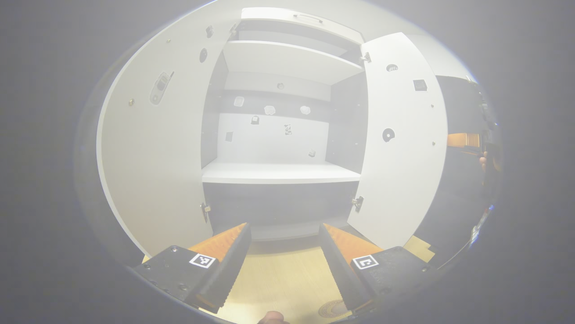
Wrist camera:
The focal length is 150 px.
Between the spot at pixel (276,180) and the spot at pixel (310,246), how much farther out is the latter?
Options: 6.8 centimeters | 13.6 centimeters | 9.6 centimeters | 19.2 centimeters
9.6 centimeters
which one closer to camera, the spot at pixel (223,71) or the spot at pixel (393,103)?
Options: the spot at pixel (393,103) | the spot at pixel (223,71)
the spot at pixel (393,103)
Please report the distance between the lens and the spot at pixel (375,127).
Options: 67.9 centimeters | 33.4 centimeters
33.4 centimeters
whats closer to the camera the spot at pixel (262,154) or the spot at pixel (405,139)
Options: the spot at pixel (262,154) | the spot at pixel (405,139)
the spot at pixel (405,139)
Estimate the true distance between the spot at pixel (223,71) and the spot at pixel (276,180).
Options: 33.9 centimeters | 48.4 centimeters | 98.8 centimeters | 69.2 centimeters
48.4 centimeters
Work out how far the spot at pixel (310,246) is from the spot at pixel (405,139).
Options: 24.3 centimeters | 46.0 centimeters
46.0 centimeters
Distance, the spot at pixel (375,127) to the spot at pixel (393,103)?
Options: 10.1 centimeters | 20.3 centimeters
10.1 centimeters
